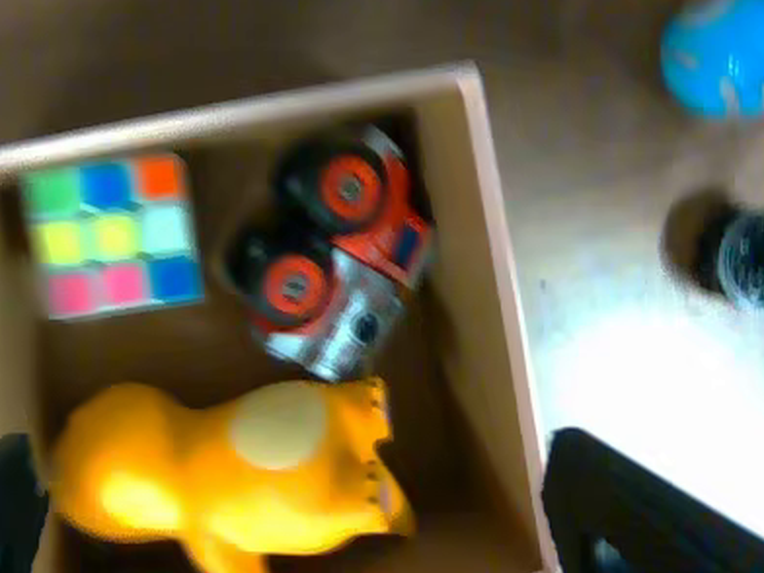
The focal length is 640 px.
### To line the hand up with the yellow toy, how far left or right, and how far up or down, in inches? Format: JSON Positive means right and down.
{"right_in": -0.7, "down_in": 4.2}

### Tell me how far into the scene the colour cube at [110, 221] sits, measured from the camera. (in inches) Format: JSON
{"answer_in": 9.3}

### sideways move needed to align with the colour cube at [110, 221], in inches? Format: JSON Positive means right.
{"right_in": -2.8}

### After a 8 inches push forward along its pointing axis, is the end effector still shy of the yellow toy? Format: JSON
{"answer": false}

